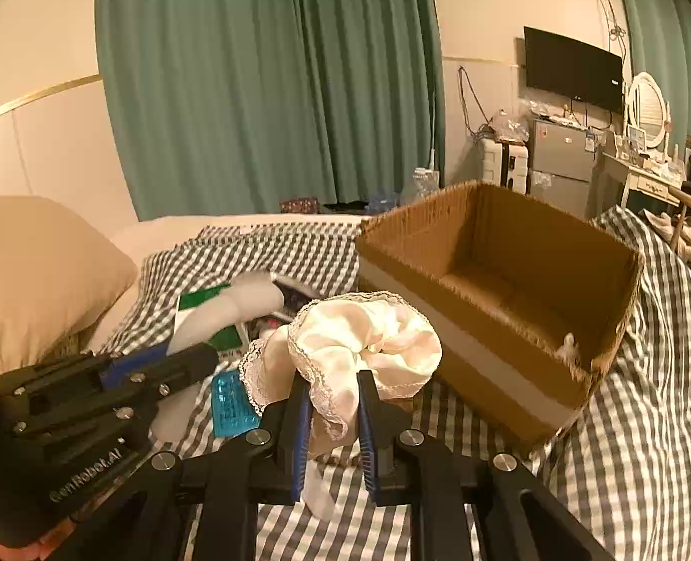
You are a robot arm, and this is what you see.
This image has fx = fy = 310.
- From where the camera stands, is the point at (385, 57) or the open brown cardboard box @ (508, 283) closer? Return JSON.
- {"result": "open brown cardboard box @ (508, 283)"}
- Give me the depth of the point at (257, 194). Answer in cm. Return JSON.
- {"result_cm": 155.2}
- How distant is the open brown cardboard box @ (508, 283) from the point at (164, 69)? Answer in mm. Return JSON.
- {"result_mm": 1325}
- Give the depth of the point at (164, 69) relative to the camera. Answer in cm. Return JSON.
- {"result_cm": 83.9}
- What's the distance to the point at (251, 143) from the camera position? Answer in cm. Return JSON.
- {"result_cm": 139.9}
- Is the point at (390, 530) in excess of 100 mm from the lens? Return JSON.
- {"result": true}
